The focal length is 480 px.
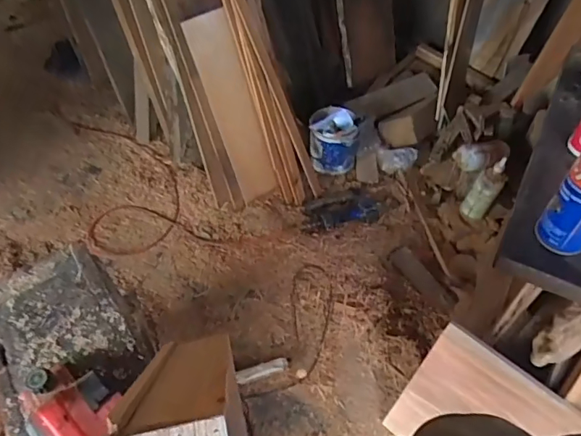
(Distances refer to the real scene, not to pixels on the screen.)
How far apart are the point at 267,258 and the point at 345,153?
1.716 ft

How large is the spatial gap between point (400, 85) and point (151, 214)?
1205 mm

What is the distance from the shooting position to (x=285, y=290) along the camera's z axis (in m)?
1.597

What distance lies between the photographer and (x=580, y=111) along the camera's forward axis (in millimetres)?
819

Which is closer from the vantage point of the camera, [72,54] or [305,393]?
[305,393]

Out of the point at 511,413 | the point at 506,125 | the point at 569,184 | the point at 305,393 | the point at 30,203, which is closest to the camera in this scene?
the point at 569,184

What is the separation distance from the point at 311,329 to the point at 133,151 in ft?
3.569

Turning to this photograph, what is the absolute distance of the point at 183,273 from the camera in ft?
5.399

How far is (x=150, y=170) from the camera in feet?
6.361

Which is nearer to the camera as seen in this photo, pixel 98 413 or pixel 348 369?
pixel 98 413

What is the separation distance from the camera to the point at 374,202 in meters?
1.784

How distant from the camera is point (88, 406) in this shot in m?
0.793

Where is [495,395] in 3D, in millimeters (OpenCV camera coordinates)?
(459, 396, 1061)

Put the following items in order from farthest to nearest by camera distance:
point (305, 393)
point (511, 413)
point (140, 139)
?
point (140, 139), point (305, 393), point (511, 413)

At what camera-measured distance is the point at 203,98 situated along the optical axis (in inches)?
65.29

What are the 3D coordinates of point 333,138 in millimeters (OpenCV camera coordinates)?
(162, -298, 1788)

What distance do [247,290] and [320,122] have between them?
2.178 feet

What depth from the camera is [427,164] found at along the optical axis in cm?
190.3

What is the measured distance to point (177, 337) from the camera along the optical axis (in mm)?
1503

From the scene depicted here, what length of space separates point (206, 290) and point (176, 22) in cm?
87.7

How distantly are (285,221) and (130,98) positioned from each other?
0.909 meters

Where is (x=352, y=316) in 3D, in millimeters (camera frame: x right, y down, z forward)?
(196, 310, 1503)

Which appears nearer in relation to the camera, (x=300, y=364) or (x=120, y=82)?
(x=300, y=364)
